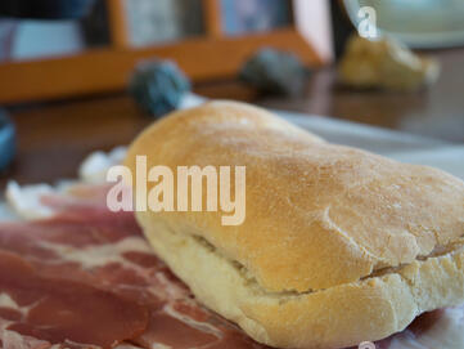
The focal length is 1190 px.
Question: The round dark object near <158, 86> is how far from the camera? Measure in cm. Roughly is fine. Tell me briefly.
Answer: 87cm or so.

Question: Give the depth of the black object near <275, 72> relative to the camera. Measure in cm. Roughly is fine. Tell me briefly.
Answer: It's roughly 91cm from the lens.

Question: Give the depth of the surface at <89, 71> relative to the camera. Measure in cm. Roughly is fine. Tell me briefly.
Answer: About 94cm from the camera.

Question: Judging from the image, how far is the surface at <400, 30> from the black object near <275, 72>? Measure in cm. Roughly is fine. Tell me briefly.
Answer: 17cm

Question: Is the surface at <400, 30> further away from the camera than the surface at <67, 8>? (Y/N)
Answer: Y.

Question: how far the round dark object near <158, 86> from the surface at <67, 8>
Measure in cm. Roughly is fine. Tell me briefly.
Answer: That's roughly 16cm.

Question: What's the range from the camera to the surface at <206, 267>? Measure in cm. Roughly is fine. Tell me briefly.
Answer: About 60cm from the camera.

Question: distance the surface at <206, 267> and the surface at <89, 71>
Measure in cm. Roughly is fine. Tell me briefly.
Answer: That's roughly 38cm.

